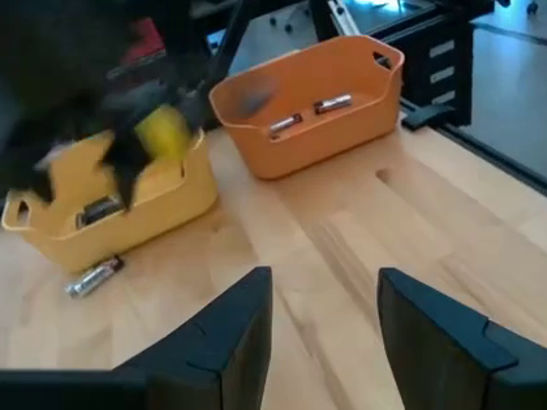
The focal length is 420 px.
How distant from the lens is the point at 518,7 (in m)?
2.558

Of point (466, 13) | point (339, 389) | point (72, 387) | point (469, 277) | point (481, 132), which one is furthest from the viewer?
point (481, 132)

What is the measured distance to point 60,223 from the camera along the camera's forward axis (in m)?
0.501

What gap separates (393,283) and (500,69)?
2.360 metres

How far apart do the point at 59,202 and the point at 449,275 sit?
1.422ft

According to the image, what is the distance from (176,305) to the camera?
0.364m

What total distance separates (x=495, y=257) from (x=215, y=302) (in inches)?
11.25

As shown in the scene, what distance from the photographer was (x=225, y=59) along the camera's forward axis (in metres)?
0.569

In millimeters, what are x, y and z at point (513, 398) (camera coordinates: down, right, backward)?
(25, 31, -52)

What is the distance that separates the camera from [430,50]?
64.7 cm

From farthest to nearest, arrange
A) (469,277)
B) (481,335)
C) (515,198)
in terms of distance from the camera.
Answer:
(515,198) → (469,277) → (481,335)

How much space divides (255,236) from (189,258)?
0.219ft

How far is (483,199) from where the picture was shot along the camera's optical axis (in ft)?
1.156

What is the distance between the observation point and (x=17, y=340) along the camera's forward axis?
0.388m

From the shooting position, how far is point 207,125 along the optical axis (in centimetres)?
60.7

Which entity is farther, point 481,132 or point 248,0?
point 481,132

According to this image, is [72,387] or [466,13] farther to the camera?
[466,13]

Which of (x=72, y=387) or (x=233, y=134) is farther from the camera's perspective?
(x=233, y=134)

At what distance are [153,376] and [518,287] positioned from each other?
30.6cm

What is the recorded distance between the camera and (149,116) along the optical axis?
0.843 feet

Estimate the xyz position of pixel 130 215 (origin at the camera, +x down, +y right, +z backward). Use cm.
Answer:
(1.0, -13.7, -41.4)

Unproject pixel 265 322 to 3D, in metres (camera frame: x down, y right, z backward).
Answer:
(0.023, -0.002, -0.083)

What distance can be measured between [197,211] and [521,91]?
6.292 ft
